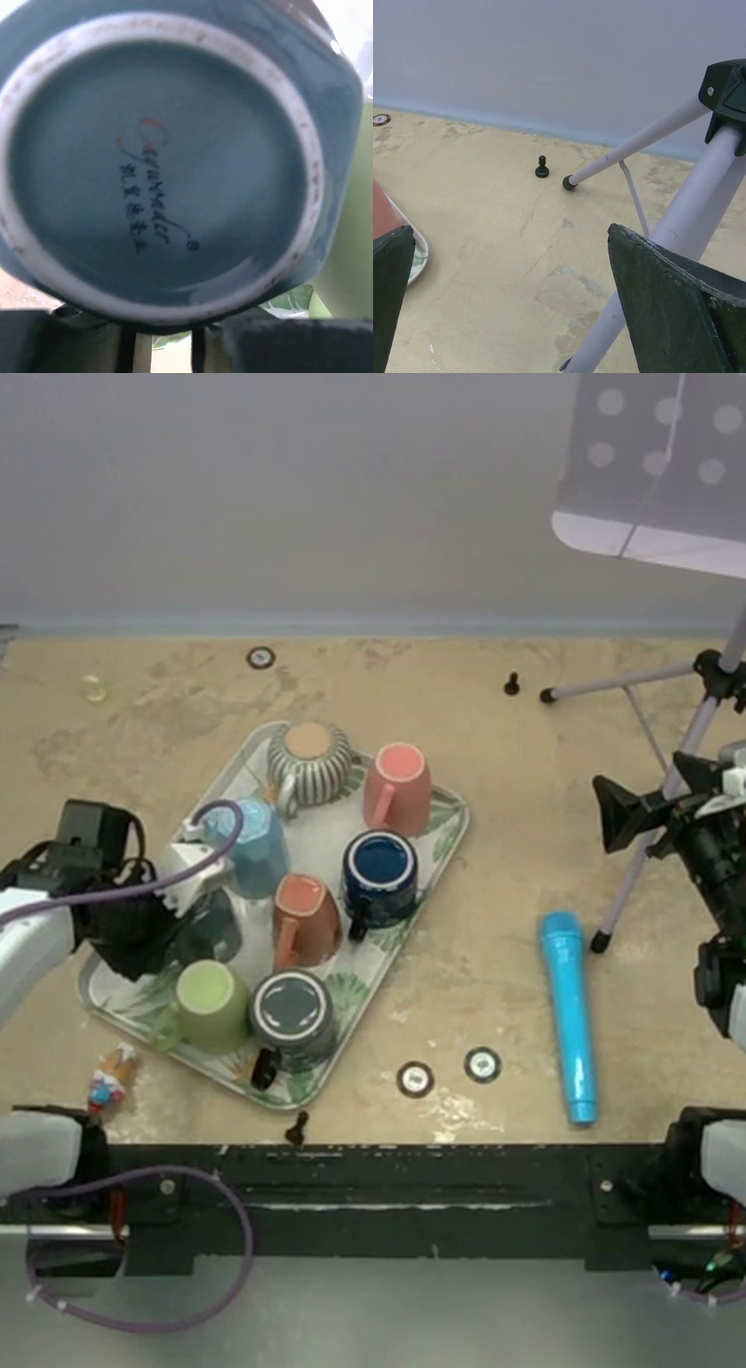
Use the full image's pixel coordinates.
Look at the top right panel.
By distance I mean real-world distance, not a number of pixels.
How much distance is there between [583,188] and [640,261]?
37.5 centimetres

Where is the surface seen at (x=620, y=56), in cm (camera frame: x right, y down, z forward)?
(8.5, -18.5, 50.1)

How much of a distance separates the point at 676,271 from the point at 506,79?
527mm

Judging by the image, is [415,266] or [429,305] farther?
[415,266]

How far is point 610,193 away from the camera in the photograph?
484 mm

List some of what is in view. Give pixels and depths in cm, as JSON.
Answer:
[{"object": "tripod leg", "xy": [704, 202], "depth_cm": 17.3}]

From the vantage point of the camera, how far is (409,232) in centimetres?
13.3

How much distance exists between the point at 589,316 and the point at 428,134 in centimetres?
41.5

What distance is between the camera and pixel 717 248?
1.390 feet

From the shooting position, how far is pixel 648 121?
1.812 feet

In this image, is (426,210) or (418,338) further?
(426,210)

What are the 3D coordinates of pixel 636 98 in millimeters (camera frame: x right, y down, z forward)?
(114, -134, 534)

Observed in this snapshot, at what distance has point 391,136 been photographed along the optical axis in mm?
568

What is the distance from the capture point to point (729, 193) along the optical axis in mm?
209

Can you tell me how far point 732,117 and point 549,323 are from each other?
26.1 cm

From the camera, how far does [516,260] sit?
15.40 inches

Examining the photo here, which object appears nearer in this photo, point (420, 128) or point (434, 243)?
point (434, 243)

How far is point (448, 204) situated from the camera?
451 mm
